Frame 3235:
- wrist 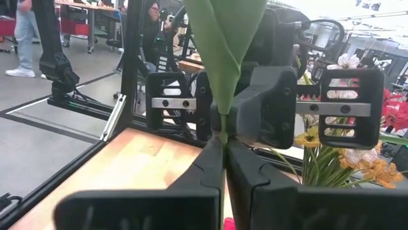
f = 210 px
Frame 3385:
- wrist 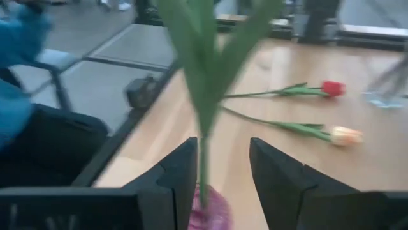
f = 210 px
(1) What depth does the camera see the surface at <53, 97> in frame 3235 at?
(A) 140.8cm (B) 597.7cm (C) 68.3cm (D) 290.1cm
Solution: (C) 68.3cm
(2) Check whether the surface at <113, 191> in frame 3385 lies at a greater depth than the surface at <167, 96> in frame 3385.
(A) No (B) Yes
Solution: (A) No
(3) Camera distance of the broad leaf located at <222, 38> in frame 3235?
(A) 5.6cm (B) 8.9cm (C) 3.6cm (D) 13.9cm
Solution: (B) 8.9cm
